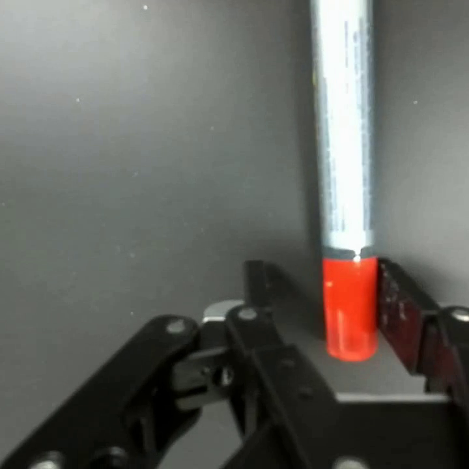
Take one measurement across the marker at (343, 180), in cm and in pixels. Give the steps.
Physical span ≈ 1.6 cm
Endpoints: (319, 181), (371, 180)
Span in pixels = √((371 − 319)² + (181 − 180)²) = 52 px
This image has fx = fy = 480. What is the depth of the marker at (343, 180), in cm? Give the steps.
Depth = focal length × physical span ÷ span in pixels = 480 × 1.6 ÷ 52 = 14.8 cm
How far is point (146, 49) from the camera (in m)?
0.167
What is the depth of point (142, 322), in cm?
18.5
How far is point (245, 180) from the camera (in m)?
0.171
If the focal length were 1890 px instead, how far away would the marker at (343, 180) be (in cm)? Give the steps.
Depth = focal length × physical span ÷ span in pixels = 1890 × 1.6 ÷ 52 = 58.2 cm
